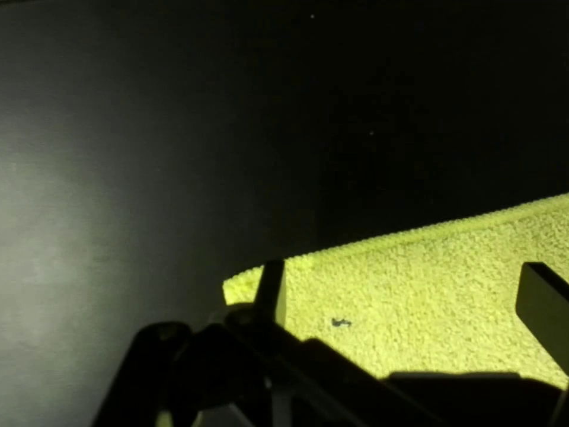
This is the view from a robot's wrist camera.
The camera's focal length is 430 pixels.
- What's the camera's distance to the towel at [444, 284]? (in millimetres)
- 193 millimetres
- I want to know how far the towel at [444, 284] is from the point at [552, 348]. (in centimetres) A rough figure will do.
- 6 centimetres
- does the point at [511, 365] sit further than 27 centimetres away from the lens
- no
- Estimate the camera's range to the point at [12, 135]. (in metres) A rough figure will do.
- 0.18 metres
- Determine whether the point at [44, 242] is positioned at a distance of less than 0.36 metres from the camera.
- yes
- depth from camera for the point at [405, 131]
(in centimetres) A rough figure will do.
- 18 centimetres
